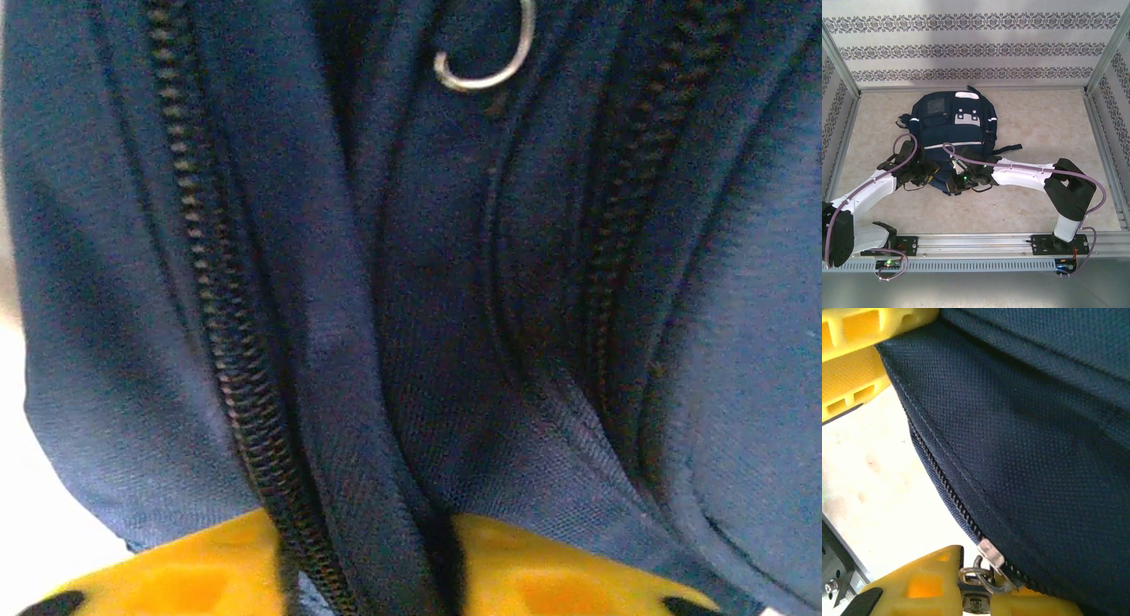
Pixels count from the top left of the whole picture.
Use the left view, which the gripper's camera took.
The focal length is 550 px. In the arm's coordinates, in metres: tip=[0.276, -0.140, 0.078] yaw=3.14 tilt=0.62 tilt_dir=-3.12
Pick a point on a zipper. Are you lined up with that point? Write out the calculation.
Zipper: at (224, 375)
Going straight down, the gripper lands at: (372, 538)
Error right in the image ≈ -0.019 m
Error up in the image ≈ 0.034 m
Image right, in the arm's axes = (cos(yaw), sin(yaw)) = (cos(3.14), sin(3.14)) = (-1.000, 0.002)
Image up, in the arm's axes = (-sin(yaw), cos(yaw)) = (-0.002, -1.000)
Move = error right * image right + error up * image up = -0.019 * (-1.000, 0.002) + 0.034 * (-0.002, -1.000) = (0.019, -0.034) m
Target = tip + move = (0.276, -0.140) + (0.019, -0.034) = (0.295, -0.174) m
Distance to move = sqrt(0.019^2 + (-0.034)^2) = 0.039 m
Lined up (within 0.02 m)? 0.039 >= 0.02, so no
